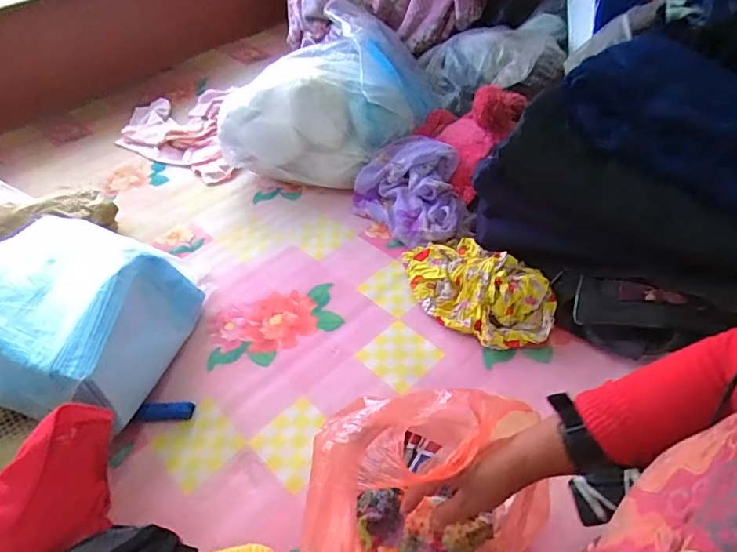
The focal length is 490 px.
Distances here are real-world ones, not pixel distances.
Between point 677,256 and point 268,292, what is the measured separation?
28.13 inches

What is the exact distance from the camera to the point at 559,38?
135.6 cm

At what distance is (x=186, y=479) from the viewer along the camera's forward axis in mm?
703

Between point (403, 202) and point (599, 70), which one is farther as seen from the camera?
point (403, 202)

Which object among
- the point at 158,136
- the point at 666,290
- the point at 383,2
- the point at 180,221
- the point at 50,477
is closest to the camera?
the point at 50,477

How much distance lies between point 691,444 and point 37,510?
0.637 m

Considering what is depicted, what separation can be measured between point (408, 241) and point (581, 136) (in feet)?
1.231

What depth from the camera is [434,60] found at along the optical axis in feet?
4.497

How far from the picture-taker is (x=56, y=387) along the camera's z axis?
2.086ft

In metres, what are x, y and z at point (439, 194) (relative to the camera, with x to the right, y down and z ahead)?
(0.149, -0.173, 1.026)

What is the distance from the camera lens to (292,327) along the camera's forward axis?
2.908 ft

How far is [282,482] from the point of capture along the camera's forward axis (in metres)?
0.693

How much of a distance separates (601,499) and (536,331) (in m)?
0.410

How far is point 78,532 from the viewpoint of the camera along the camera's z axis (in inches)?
24.22

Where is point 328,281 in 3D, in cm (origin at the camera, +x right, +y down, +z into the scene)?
(-8.2, 1.0, 98.8)

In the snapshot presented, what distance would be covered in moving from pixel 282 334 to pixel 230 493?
0.276 metres

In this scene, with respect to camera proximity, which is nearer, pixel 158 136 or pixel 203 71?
pixel 158 136

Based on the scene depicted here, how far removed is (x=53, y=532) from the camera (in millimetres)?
571

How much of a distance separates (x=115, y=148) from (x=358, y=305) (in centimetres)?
98.1

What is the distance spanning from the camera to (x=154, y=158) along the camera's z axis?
1.368 meters

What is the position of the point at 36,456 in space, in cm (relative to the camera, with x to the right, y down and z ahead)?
(-37.6, 20.5, 55.2)

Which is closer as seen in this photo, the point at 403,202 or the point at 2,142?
the point at 403,202

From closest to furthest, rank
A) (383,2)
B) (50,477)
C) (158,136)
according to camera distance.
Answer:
(50,477), (158,136), (383,2)
